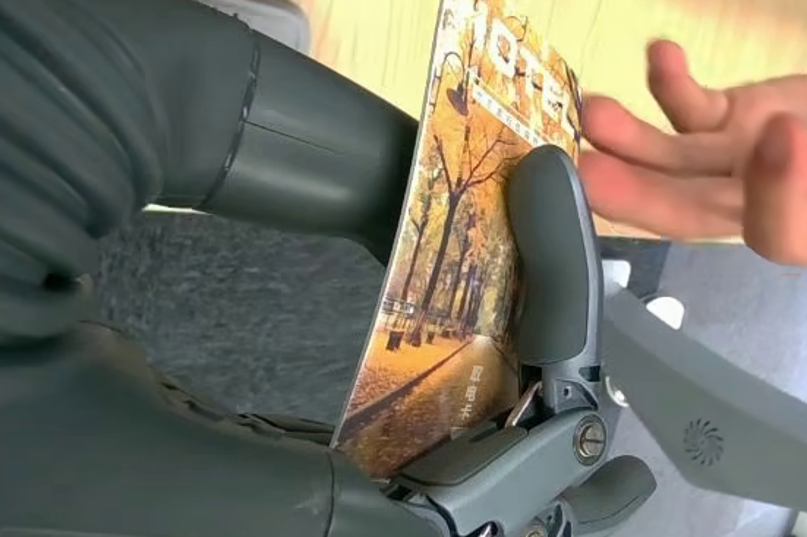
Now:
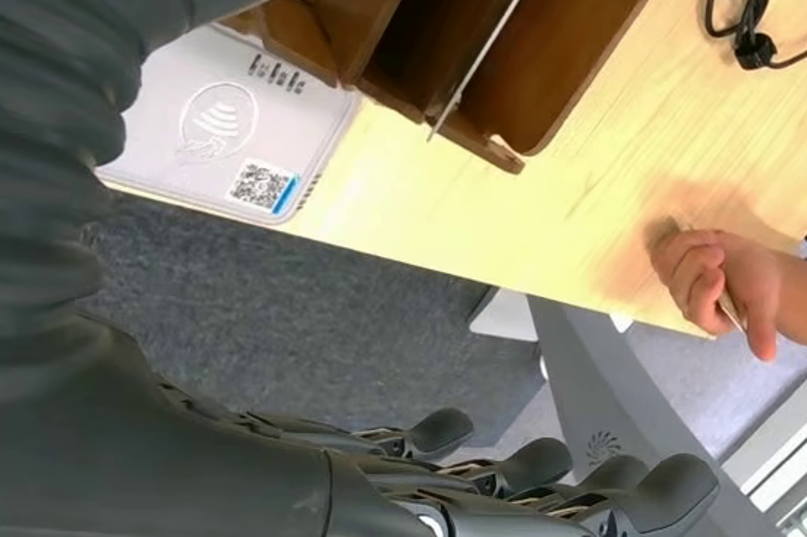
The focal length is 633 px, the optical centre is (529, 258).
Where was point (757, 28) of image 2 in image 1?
out of view
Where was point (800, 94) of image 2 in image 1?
out of view
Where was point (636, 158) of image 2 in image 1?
[599, 59]
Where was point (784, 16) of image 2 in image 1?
out of view
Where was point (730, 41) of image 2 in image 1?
out of view
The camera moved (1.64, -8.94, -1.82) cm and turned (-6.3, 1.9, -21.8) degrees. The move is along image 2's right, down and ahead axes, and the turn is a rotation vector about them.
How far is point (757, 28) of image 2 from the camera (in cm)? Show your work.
In image 1: out of view, so can't triangulate
Depth by eye ≈ 41.5 cm
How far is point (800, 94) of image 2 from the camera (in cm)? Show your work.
In image 1: out of view, so can't triangulate
Depth by eye ≈ 48.4 cm
